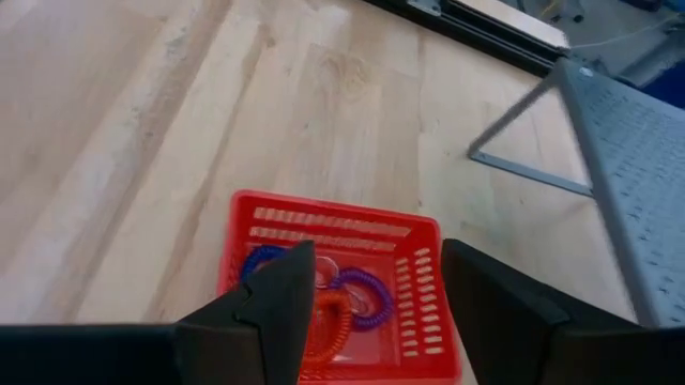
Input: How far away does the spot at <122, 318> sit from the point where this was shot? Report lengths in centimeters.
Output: 21.6 cm
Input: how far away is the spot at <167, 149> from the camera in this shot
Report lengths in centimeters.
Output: 27.9 cm
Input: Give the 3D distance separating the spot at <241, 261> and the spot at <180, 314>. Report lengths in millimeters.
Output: 51 mm
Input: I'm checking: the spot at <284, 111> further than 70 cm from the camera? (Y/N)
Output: N
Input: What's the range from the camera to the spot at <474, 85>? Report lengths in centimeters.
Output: 47.7 cm
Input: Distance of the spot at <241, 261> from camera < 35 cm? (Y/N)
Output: Y
